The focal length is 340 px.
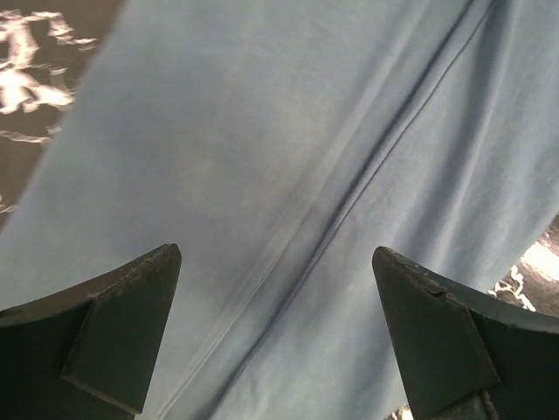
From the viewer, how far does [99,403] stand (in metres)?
0.088

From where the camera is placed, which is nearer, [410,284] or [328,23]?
[410,284]

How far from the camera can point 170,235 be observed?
0.182m

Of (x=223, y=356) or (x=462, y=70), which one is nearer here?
(x=462, y=70)

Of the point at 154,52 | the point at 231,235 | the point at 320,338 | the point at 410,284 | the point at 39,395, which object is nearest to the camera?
the point at 39,395

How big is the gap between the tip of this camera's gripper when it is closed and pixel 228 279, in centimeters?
5.3

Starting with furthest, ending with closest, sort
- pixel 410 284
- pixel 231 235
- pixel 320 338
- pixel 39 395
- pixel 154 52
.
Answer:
pixel 320 338
pixel 231 235
pixel 154 52
pixel 410 284
pixel 39 395

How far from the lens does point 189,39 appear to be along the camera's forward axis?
0.519 feet

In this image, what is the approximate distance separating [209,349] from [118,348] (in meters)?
0.112

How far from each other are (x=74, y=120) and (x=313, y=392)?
0.673ft

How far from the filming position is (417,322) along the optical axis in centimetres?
10.6

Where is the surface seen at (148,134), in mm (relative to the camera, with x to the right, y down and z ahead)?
(-66, -39, 168)

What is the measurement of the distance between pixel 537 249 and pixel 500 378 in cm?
17.1

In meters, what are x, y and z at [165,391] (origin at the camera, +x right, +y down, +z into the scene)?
(-0.071, 0.109, 0.206)

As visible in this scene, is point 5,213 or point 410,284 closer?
point 410,284

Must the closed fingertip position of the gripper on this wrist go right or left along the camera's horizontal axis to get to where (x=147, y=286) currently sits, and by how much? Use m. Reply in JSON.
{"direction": "left", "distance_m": 0.044}

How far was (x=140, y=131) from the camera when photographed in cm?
16.7

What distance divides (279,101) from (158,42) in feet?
0.205

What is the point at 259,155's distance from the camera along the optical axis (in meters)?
0.174

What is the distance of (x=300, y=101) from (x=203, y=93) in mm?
48

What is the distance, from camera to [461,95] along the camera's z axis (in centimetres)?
17.2

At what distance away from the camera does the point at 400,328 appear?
0.122m

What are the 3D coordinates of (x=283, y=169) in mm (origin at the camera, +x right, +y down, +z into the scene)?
(1, -23, 177)

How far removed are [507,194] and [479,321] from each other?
0.142 metres

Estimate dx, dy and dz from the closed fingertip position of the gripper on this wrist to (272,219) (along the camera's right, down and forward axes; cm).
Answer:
(-0.2, -1.6, 3.4)

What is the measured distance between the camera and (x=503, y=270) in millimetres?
200

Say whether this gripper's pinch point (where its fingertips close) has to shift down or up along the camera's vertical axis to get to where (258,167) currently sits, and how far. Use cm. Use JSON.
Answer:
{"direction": "up", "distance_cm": 4.3}
